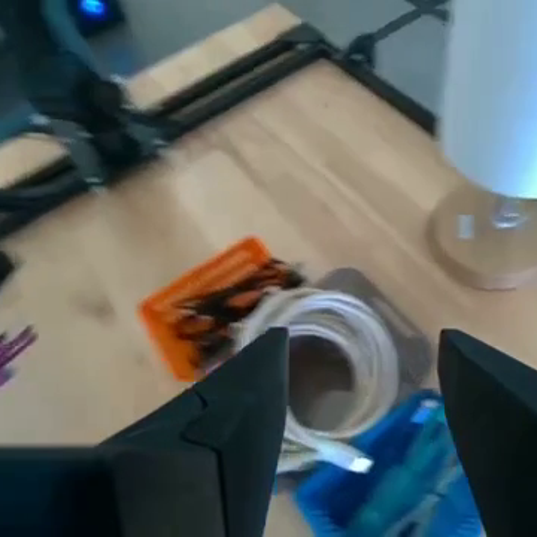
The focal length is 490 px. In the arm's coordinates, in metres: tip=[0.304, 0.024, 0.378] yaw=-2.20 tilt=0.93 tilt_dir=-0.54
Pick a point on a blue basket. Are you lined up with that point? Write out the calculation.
Blue basket: pixel (333, 492)
Going straight down, the gripper lands at: (388, 510)
Gap right in the image ~ -0.049 m
Gap up in the image ~ 0.016 m
Image right, in the arm's axes = (cos(yaw), sin(yaw)) = (cos(-2.20), sin(-2.20)) = (-0.589, -0.808)
Image up, in the arm's axes = (-sin(yaw), cos(yaw)) = (0.808, -0.589)
Move = gap right * image right + gap up * image up = -0.049 * (-0.589, -0.808) + 0.016 * (0.808, -0.589) = (0.042, 0.030) m
Target = tip + move = (0.304, 0.024) + (0.042, 0.030) = (0.346, 0.054) m
Length of the move = sqrt(0.042**2 + 0.030**2) = 0.052 m
Lined up (within 0.02 m)? 0.052 >= 0.02, so no
